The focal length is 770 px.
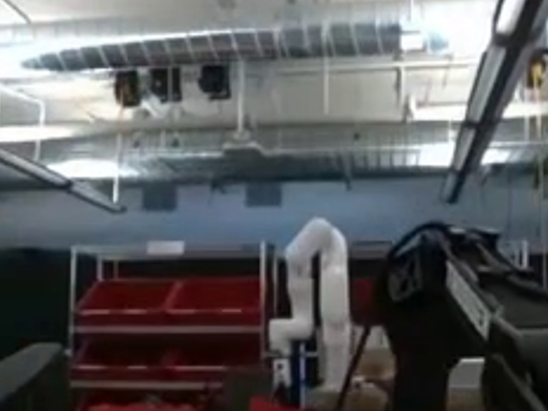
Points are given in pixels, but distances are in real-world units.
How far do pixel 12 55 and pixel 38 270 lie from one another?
1369 millimetres

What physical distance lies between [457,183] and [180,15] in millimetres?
2407

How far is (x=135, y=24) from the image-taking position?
3911mm

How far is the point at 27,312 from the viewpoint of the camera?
14.791ft

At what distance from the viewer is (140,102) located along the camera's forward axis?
482.2cm

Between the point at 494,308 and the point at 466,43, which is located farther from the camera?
the point at 466,43

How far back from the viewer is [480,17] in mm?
3718

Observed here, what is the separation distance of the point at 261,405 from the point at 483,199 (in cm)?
292.6

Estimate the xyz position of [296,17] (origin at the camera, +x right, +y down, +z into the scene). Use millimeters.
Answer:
(111, -917, 3826)

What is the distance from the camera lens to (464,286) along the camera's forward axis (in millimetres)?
477

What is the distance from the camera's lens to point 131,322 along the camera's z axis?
401.7 centimetres

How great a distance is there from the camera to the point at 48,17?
4064 mm

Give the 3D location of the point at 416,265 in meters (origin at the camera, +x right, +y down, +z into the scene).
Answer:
(0.105, 0.045, 0.561)

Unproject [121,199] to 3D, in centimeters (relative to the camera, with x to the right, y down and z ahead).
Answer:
(-110.1, -3.6, 557.3)

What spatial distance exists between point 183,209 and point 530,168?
2494 millimetres

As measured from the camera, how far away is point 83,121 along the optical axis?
5070 mm

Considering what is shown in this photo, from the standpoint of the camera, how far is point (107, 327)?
4.029 m

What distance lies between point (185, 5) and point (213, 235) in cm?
191.0

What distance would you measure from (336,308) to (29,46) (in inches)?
85.45
